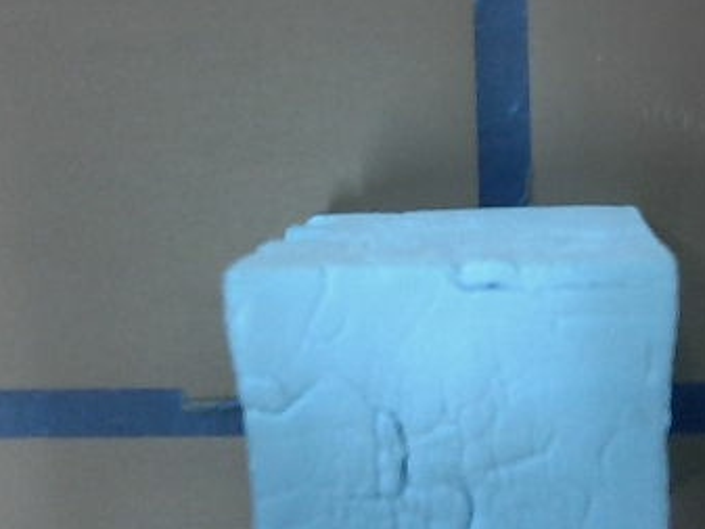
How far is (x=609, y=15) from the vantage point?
0.171m

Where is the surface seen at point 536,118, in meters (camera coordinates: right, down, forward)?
(0.034, -0.027, 0.176)

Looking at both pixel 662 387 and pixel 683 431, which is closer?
pixel 662 387

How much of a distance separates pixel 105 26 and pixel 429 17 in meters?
0.062

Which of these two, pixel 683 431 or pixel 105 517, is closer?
pixel 683 431

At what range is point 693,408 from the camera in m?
0.181

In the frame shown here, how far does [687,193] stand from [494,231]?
0.149 feet

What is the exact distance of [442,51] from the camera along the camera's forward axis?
0.177 meters

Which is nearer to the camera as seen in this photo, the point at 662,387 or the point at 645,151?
the point at 662,387

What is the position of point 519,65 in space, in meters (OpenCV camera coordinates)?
(0.031, -0.037, 0.175)

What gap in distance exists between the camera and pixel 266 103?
0.185 metres

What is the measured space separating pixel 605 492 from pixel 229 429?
0.093m

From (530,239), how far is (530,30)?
0.168 feet

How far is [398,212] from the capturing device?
0.184 metres

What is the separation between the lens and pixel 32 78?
19.2 cm

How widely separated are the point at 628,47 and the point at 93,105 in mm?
102

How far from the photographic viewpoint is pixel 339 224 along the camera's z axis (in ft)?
0.557

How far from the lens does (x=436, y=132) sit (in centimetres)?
18.0

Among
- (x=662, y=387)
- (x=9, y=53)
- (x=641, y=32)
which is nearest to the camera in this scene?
(x=662, y=387)

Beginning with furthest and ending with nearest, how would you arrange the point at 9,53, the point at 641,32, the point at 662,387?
the point at 9,53
the point at 641,32
the point at 662,387

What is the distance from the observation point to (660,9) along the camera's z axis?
16.9 cm

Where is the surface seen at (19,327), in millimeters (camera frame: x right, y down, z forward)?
(-66, 12, 202)

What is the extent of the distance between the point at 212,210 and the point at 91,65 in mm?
36
